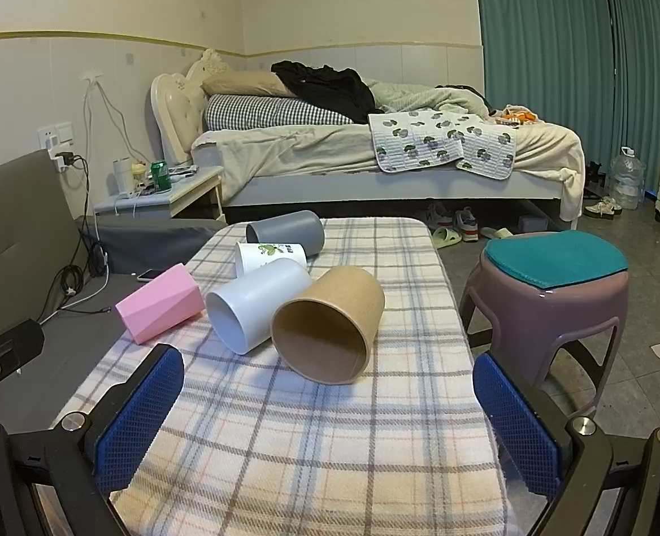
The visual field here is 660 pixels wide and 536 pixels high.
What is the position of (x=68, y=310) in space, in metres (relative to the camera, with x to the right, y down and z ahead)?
(-0.727, 0.130, 0.765)

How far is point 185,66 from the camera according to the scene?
1.690m

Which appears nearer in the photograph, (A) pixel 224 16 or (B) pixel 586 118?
(A) pixel 224 16

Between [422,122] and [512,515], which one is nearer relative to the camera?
[512,515]

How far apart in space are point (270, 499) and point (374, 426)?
0.099 meters

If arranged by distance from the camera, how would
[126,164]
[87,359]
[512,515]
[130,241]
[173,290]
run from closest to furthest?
[512,515], [173,290], [87,359], [130,241], [126,164]

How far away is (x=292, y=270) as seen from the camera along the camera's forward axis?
36.5 centimetres

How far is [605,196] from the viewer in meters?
2.068

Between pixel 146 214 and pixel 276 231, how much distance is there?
0.866 m

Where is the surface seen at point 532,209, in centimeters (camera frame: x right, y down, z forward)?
(124.1, -34.4, 185.6)

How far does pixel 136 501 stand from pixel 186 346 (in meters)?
0.190

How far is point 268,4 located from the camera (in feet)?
7.679

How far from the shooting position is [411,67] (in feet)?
8.274

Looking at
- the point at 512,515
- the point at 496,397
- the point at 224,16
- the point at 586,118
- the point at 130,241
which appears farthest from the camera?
the point at 586,118

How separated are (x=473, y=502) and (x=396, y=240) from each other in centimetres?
42.7

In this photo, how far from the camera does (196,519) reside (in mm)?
180

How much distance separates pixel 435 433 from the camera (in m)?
0.239

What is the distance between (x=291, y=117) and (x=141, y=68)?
815 millimetres

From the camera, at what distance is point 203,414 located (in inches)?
10.64

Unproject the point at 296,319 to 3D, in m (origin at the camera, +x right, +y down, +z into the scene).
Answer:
(-0.031, 0.048, 0.323)

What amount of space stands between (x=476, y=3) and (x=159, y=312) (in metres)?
3.287

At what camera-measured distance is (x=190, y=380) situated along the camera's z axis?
1.002ft
